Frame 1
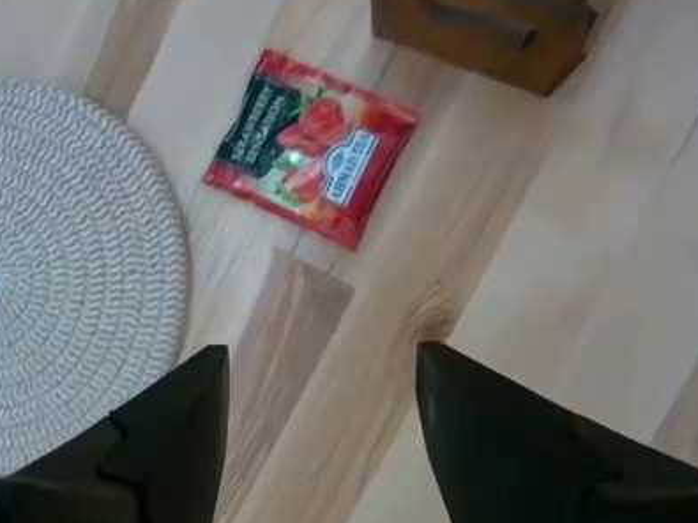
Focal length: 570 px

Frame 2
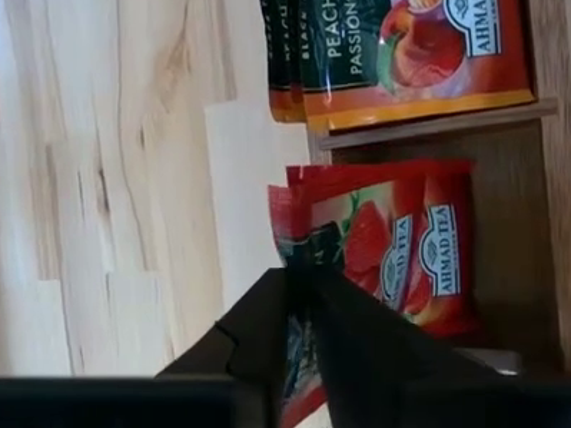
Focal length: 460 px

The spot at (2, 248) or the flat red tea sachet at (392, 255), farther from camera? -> The spot at (2, 248).
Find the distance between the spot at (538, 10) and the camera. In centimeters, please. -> 13.1 centimetres.
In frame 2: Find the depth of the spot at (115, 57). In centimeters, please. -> 26.4 centimetres.
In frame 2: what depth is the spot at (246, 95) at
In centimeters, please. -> 22.8 centimetres.
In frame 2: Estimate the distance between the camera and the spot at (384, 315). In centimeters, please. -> 8.0 centimetres.
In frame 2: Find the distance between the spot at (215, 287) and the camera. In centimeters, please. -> 24.6 centimetres.
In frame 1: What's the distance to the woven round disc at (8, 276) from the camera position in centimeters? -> 25.2 centimetres.
